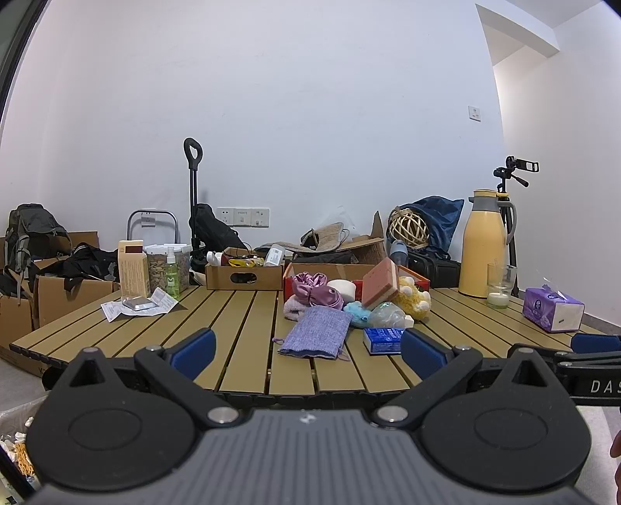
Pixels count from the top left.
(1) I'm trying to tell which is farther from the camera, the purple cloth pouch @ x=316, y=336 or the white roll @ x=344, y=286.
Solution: The white roll
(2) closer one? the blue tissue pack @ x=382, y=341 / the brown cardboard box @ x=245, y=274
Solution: The blue tissue pack
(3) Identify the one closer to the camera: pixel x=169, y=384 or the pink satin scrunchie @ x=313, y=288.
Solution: Pixel x=169, y=384
